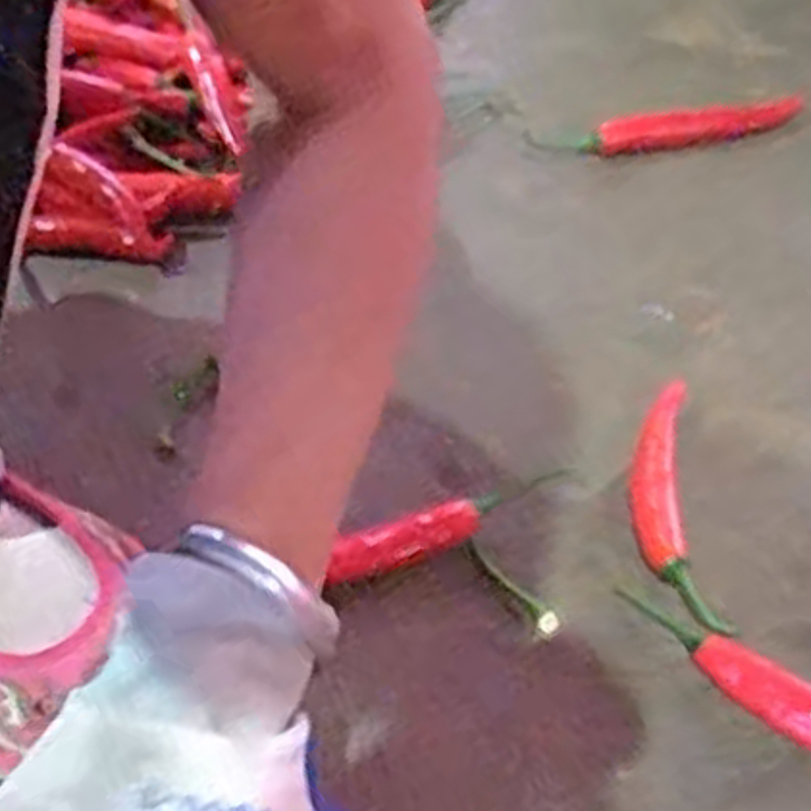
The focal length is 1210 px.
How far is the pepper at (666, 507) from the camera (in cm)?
49.2
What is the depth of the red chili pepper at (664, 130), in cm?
70.7
